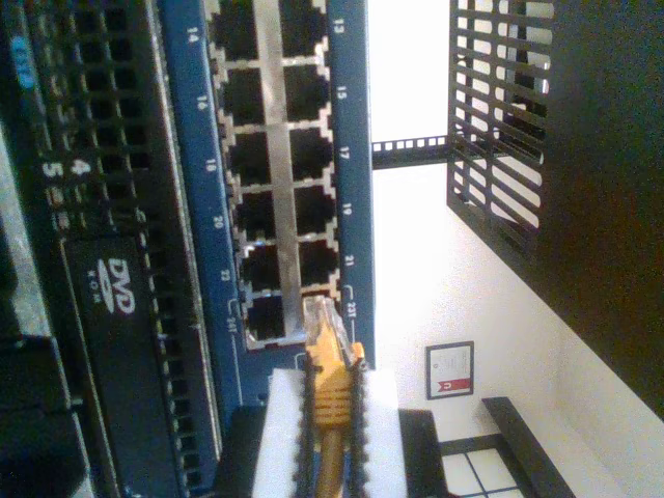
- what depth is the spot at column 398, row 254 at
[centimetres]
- 388.9 cm
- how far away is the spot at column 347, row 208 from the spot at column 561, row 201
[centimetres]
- 26.0 cm
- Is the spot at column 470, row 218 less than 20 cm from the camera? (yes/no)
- no
